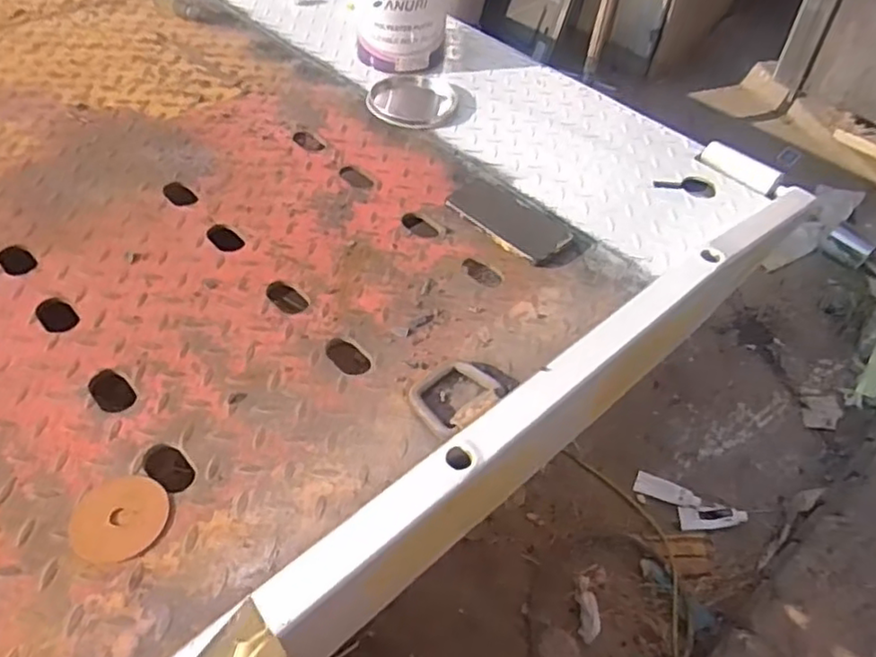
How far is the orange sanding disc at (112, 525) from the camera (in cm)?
53.7
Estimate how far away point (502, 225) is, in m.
0.83
